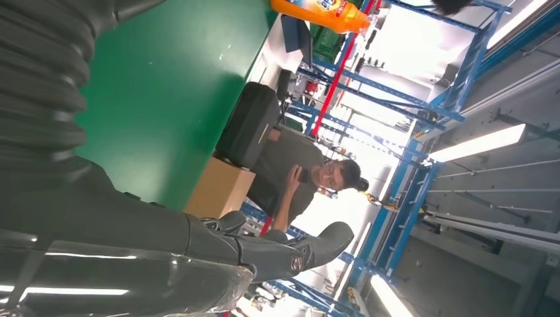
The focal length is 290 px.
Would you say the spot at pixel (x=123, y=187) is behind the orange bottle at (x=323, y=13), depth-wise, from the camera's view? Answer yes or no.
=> no
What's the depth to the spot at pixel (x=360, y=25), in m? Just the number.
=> 0.769
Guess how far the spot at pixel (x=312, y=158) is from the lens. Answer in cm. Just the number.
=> 177.3
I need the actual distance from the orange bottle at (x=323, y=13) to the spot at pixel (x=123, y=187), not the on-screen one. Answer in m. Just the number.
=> 0.643
